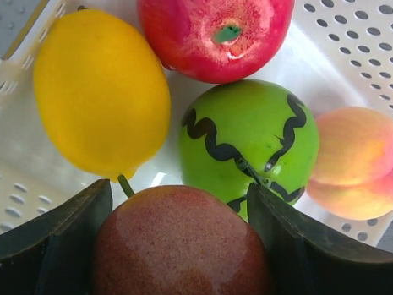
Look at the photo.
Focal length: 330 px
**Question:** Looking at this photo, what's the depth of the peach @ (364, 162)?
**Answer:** approx. 21.2 cm

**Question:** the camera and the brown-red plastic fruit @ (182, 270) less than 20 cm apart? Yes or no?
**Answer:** yes

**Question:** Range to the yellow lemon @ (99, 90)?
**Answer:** approx. 14.0 cm

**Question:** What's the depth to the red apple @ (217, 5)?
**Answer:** approx. 14.3 cm

